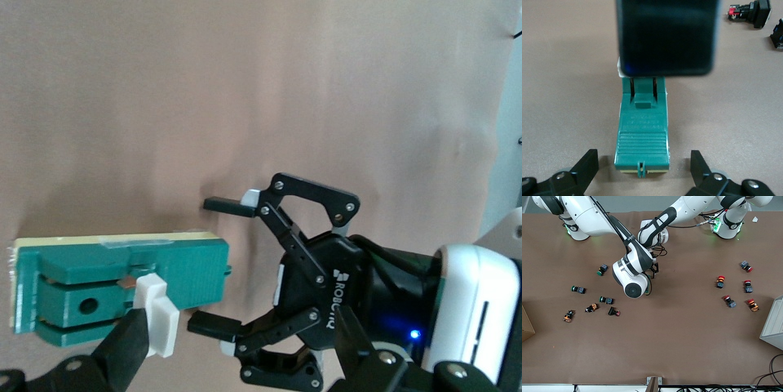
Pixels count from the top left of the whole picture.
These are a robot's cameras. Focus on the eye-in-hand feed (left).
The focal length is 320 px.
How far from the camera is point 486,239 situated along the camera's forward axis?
206 millimetres

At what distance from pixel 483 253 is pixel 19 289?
0.24 m

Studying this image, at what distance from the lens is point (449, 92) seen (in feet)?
1.41

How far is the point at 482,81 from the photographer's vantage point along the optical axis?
0.48 m

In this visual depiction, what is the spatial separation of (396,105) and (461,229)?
1.040 feet

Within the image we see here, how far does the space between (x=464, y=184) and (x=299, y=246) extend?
0.45m

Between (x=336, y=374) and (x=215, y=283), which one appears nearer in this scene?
(x=215, y=283)

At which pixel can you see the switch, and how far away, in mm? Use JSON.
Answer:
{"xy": [123, 282], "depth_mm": 167}

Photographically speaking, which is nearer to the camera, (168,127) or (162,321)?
(162,321)

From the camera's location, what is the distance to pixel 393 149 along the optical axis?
37.5 centimetres

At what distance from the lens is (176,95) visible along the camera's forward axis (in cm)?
20.8

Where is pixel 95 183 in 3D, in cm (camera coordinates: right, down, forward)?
(-10.1, -0.8, 18.9)

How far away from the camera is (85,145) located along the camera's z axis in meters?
0.18

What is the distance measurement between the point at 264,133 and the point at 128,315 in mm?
169

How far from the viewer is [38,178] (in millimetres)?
171

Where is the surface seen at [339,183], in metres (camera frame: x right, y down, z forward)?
(0.079, -0.014, 0.327)

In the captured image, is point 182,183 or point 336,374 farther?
point 336,374

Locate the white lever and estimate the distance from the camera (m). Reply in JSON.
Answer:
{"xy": [159, 315], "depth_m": 0.144}

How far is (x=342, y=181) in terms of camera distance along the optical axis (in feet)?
1.08
